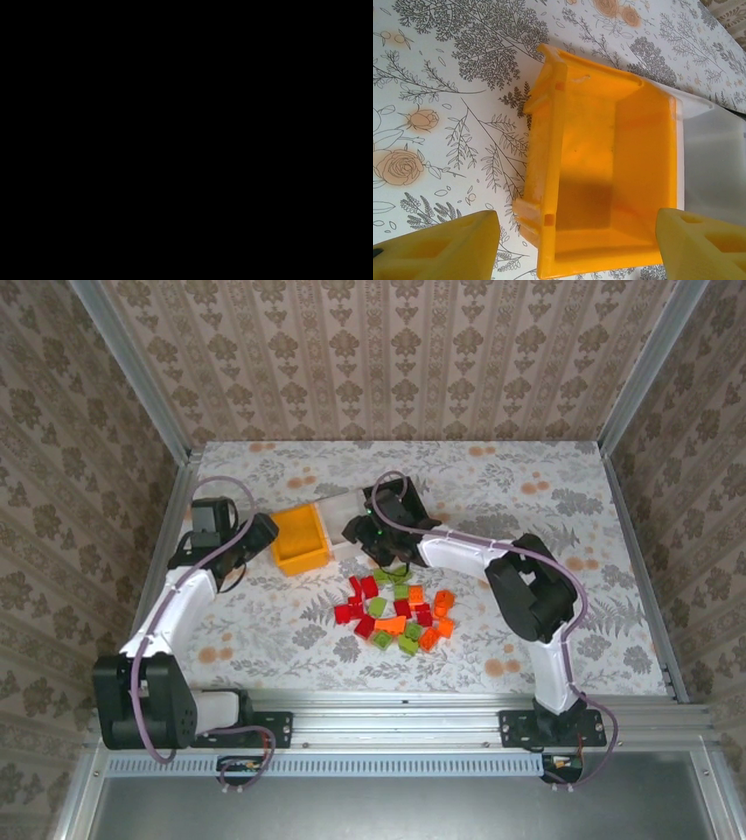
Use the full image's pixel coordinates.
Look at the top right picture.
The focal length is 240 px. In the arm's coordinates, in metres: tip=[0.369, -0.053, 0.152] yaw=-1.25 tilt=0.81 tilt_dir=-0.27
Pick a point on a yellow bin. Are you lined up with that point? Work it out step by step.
Yellow bin: at (608, 168)
Spot straight below the gripper: (498, 198)
Gap right in the image ≈ 0.117 m
Gap up in the image ≈ 0.026 m
Image right, in the arm's axes = (cos(yaw), sin(yaw)) = (cos(-1.25), sin(-1.25)) = (0.315, -0.949)
Image up, in the arm's axes = (-sin(yaw), cos(yaw)) = (0.949, 0.315)
Move = gap right × image right + gap up × image up = 0.117 × (0.315, -0.949) + 0.026 × (0.949, 0.315) = (0.062, -0.103) m
Goal = tip + move = (0.369, -0.053) + (0.062, -0.103) = (0.431, -0.156) m
Length of the move = √(0.062² + (-0.103)²) = 0.120 m
Lined up (within 0.02 m)? 0.120 ≥ 0.02, so no
